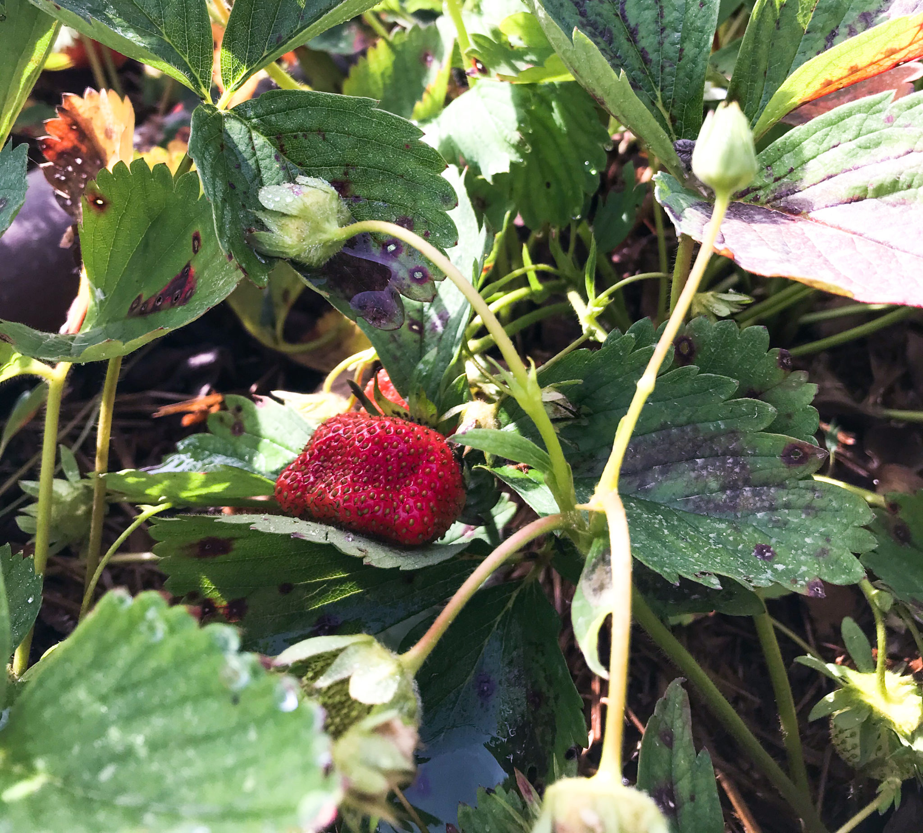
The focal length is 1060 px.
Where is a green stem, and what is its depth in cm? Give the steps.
Location: (659, 354)
Opposite edges: (595, 507), (725, 194)
Apparent span = √((725 − 595)² + (507 − 194)²) = 339 px
Physical span ≈ 4.1 cm
Depth = focal length × physical span ÷ apparent span = 1060 × 4.1 ÷ 339 = 12.8 cm
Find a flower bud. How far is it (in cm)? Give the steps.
Location: (301, 221)
Opposite edges: (250, 233), (347, 210)
Apparent span = √((347 − 250)² + (233 − 210)²) = 100 px
Physical span ≈ 1.4 cm
Depth = focal length × physical span ÷ apparent span = 1060 × 1.4 ÷ 100 = 14.8 cm
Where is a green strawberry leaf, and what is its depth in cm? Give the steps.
Location: (706, 475)
Opposite edges: (548, 369), (858, 580)
Apparent span = √((858 − 548)² + (580 − 369)²) = 375 px
Physical span ≈ 5.4 cm
Depth = focal length × physical span ÷ apparent span = 1060 × 5.4 ÷ 375 = 15.3 cm
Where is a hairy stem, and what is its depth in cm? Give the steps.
Location: (43, 492)
Opposite edges: (21, 675), (60, 362)
Apparent span = √((60 − 21)² + (675 − 362)²) = 315 px
Physical span ≈ 5.2 cm
Depth = focal length × physical span ÷ apparent span = 1060 × 5.2 ÷ 315 = 17.5 cm
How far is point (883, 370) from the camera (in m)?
0.218
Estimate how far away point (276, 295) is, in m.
0.230
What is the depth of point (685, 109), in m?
0.168
